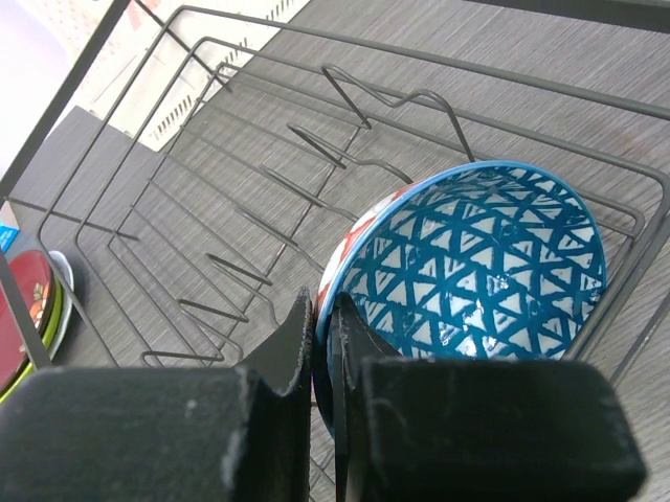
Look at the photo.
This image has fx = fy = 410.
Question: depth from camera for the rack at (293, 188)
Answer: 0.301 m.

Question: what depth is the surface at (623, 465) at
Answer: 0.030 m.

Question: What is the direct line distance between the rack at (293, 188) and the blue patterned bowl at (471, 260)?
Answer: 0.159 m.

